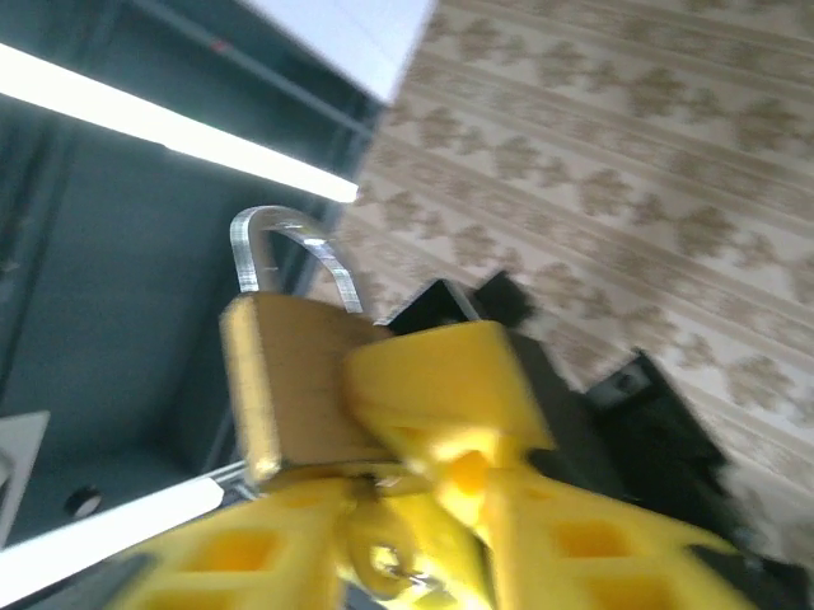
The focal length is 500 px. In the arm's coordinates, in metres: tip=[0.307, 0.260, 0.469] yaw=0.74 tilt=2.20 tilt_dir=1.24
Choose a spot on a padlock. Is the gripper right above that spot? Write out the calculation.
Padlock: pixel (286, 343)
Spot straight below the gripper: (417, 493)
Error right in the picture ~ 0.002 m
Error up in the picture ~ -0.015 m, after correcting for the viewing angle (in raw pixels, the point is above the landing spot)
Picture right, in the arm's axes = (cos(yaw), sin(yaw)) = (cos(0.74), sin(0.74)) = (0.738, 0.674)
Picture up, in the arm's axes = (-sin(yaw), cos(yaw)) = (-0.674, 0.738)
Move = error right * picture right + error up * picture up = 0.002 * (0.738, 0.674) + (-0.015) * (-0.674, 0.738) = (0.012, -0.010) m
New position = tip + move = (0.307, 0.260) + (0.012, -0.010) = (0.319, 0.250) m
Distance to move = sqrt(0.012**2 + (-0.010)**2) = 0.016 m
Lined up (within 0.02 m)? 0.016 < 0.02, so yes
